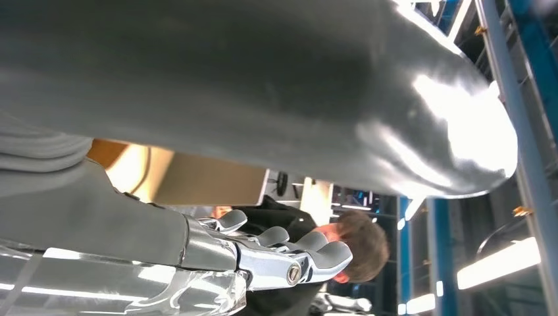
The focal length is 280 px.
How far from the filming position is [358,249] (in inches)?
31.62

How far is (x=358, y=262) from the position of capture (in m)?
0.813

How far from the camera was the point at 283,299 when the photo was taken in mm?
807
